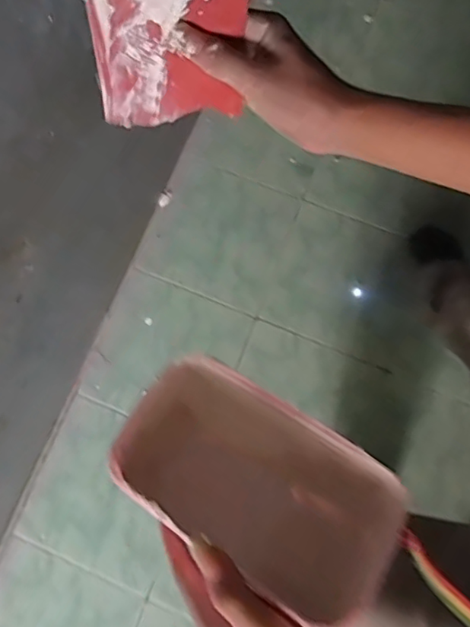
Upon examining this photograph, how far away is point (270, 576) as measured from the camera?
0.427 m

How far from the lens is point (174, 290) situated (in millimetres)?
1267

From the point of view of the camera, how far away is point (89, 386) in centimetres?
123.2

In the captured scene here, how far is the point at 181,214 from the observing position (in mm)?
1292

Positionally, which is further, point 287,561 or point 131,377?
point 131,377

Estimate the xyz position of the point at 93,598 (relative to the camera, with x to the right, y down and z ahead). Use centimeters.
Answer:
(-28.3, 55.2, 117.8)

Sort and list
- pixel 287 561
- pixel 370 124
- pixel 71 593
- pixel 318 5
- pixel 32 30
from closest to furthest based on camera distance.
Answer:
pixel 370 124
pixel 287 561
pixel 32 30
pixel 71 593
pixel 318 5

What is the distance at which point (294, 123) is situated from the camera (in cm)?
39.1

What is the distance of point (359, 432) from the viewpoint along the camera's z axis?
1227mm

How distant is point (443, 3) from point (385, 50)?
0.202 meters

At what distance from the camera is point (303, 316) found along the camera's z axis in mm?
1286

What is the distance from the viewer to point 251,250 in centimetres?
129.8

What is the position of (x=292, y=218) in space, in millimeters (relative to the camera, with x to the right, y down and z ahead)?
(127, -220, 1297)

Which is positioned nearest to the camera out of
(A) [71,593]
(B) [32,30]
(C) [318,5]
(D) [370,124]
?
(D) [370,124]

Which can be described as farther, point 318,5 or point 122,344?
point 318,5

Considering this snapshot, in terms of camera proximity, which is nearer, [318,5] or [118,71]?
[118,71]

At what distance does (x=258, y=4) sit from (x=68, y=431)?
44.15 inches

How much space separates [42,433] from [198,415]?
2.765ft

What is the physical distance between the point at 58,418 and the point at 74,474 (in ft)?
0.391

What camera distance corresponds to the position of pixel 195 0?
1.180 ft

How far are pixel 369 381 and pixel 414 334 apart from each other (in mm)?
145

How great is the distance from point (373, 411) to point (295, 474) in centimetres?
80.8

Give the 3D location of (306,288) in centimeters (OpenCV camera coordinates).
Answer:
(15.5, -6.0, 129.4)
